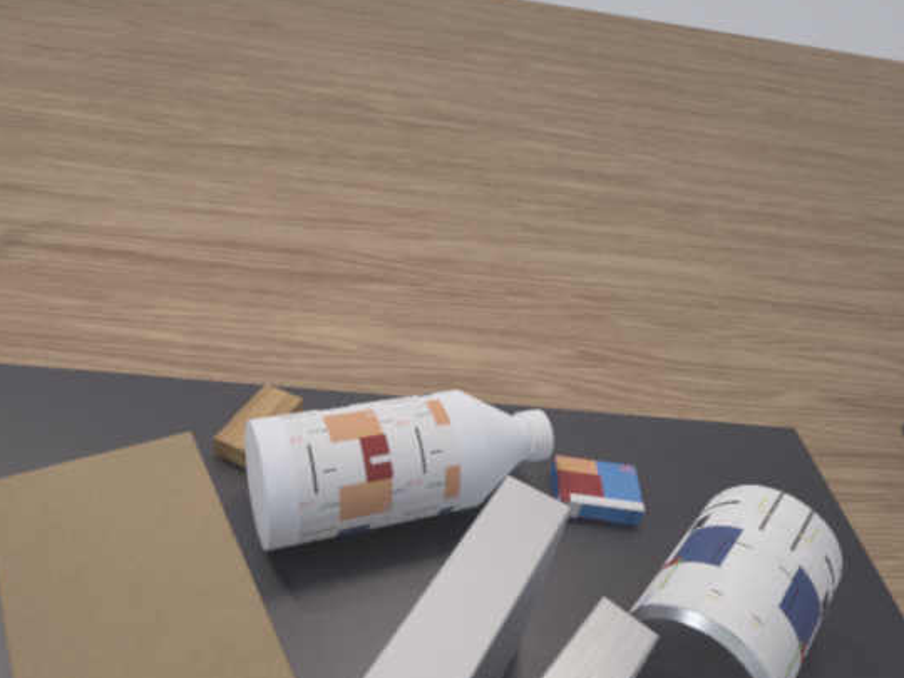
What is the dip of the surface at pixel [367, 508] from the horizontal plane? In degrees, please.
81°
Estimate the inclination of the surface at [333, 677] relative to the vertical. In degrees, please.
90°
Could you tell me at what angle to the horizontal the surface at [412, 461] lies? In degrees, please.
45°
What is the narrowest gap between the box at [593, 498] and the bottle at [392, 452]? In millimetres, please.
14 mm
